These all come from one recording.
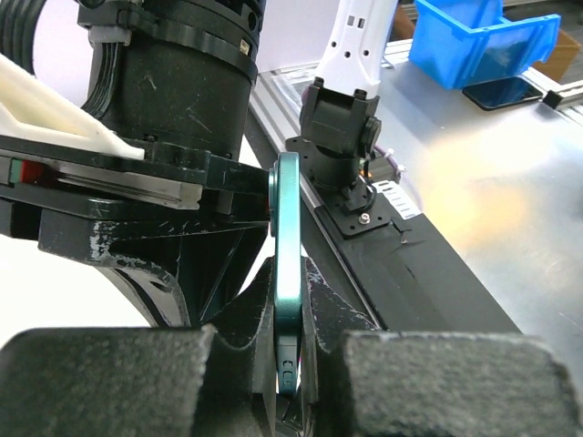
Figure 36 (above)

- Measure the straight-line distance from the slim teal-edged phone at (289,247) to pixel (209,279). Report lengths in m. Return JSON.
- {"result_m": 0.058}
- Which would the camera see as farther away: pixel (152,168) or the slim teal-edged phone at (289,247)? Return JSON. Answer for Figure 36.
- {"result": "slim teal-edged phone at (289,247)"}
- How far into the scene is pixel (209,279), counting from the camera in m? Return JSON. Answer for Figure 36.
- {"result_m": 0.156}
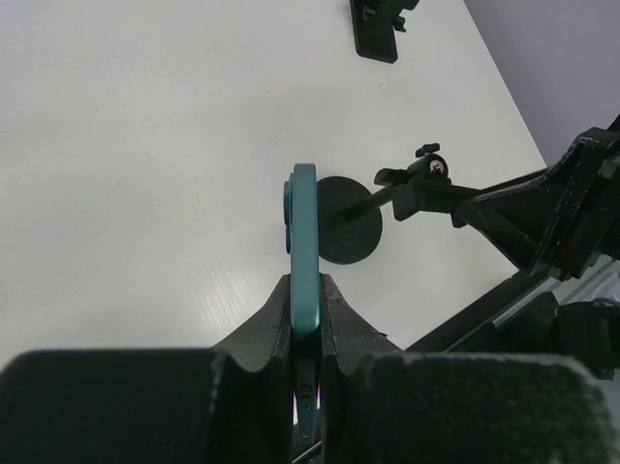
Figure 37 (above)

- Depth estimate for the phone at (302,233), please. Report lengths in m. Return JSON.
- {"result_m": 0.118}
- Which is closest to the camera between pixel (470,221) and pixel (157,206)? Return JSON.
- {"result": "pixel (470,221)"}
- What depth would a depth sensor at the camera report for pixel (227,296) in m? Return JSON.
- {"result_m": 0.406}
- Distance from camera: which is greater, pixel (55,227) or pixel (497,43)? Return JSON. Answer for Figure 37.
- {"result": "pixel (497,43)"}
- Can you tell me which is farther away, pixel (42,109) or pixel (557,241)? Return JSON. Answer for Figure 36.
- {"result": "pixel (557,241)"}
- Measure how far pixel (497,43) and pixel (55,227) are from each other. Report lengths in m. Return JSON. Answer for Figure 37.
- {"result_m": 0.799}
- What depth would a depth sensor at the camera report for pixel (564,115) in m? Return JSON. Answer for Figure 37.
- {"result_m": 0.681}
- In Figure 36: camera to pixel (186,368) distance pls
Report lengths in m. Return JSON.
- {"result_m": 0.032}
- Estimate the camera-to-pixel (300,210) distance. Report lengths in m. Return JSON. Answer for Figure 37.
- {"result_m": 0.123}
